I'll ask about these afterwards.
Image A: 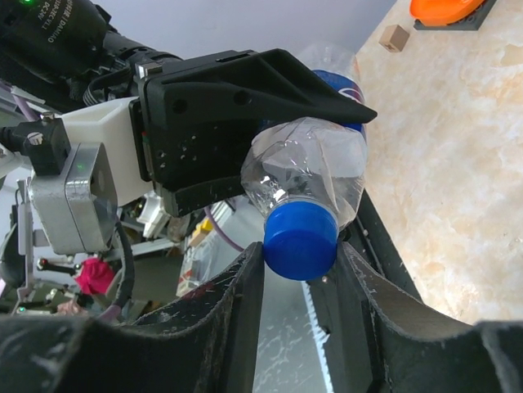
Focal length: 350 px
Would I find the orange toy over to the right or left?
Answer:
right
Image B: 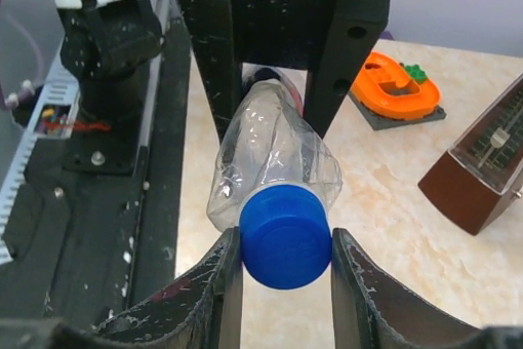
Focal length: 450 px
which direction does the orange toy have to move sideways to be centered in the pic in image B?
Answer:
left
